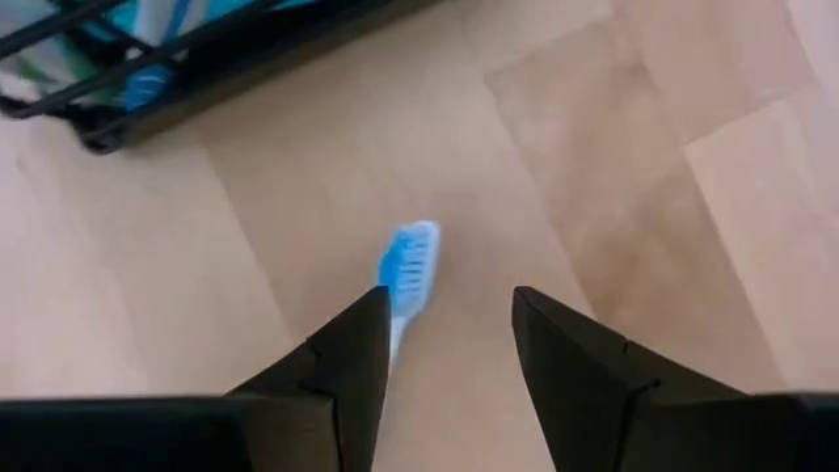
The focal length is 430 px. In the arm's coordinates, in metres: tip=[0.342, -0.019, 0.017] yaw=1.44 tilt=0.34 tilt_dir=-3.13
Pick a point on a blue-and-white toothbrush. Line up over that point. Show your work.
Blue-and-white toothbrush: pixel (408, 268)
Where the gripper would land: (455, 287)
Error right in the image ~ -0.015 m
Error up in the image ~ 0.008 m
Image right, in the arm's axes = (cos(yaw), sin(yaw)) = (cos(1.44), sin(1.44)) = (0.130, 0.991)
Image up, in the arm's axes = (-sin(yaw), cos(yaw)) = (-0.991, 0.130)
Move = error right * image right + error up * image up = -0.015 * (0.130, 0.991) + 0.008 * (-0.991, 0.130) = (-0.010, -0.014) m
New position = tip + move = (0.342, -0.019) + (-0.010, -0.014) = (0.332, -0.033) m
Length of the move = sqrt((-0.010)**2 + (-0.014)**2) = 0.017 m
Lined up before the move (within 0.02 m)? 0.017 < 0.02, so yes
